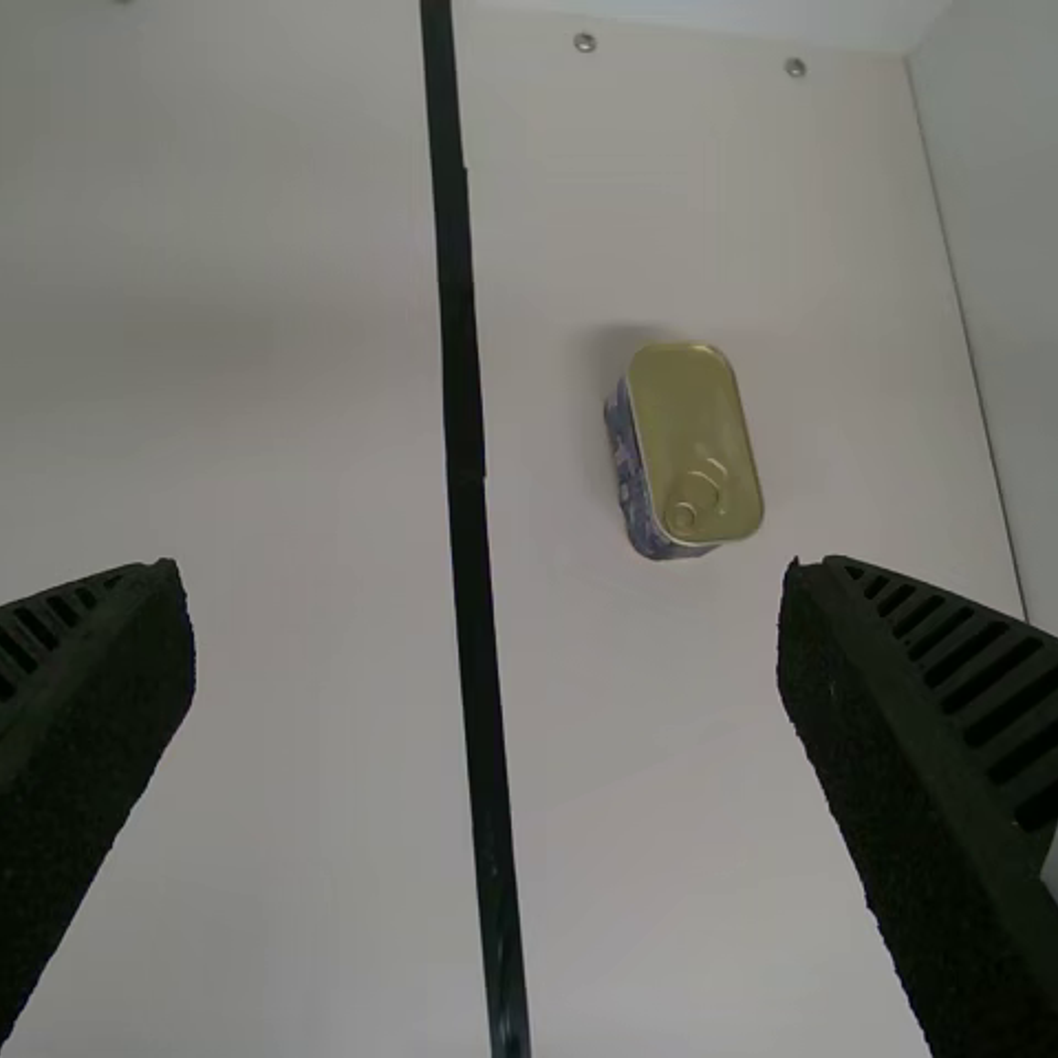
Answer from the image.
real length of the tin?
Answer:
Approximately 4.1 inches.
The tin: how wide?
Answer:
roughly 2.6 inches
